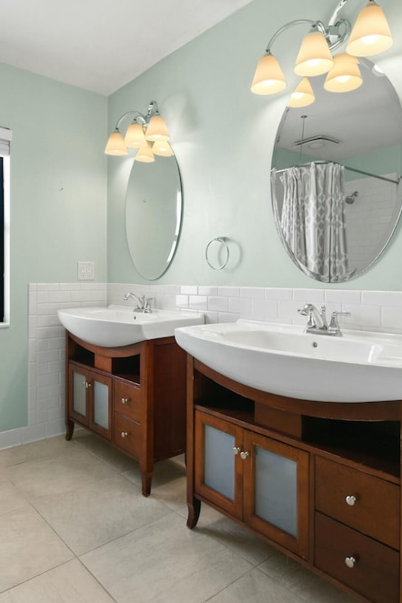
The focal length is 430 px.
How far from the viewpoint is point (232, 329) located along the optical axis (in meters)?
1.88

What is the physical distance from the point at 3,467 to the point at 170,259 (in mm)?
1545

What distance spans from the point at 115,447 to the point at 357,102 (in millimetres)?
2048

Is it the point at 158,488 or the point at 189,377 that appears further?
the point at 158,488

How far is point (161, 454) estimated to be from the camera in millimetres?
2216

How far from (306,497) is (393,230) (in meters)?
0.98

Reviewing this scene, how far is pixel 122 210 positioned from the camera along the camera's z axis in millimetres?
3021

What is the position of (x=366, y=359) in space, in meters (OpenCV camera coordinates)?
(0.57, 0.20, 1.54)

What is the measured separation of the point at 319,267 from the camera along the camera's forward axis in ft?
6.15

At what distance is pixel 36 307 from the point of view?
9.40ft

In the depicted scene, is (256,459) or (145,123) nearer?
(256,459)

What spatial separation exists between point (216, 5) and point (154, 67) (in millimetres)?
690

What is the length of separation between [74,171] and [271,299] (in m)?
1.79

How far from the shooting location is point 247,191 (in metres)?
2.16

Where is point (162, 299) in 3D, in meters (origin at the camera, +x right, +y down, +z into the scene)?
(-0.25, -0.02, 2.71)

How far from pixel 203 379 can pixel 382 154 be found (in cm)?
114

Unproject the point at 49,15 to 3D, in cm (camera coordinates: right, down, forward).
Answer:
(-80, -150, 217)

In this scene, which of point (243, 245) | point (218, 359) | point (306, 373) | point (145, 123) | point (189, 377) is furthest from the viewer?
point (145, 123)

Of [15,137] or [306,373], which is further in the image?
[15,137]

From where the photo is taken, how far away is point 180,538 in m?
1.84

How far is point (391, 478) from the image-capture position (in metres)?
1.24

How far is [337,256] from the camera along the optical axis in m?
1.81

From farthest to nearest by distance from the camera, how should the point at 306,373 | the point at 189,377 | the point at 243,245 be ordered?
the point at 243,245
the point at 189,377
the point at 306,373
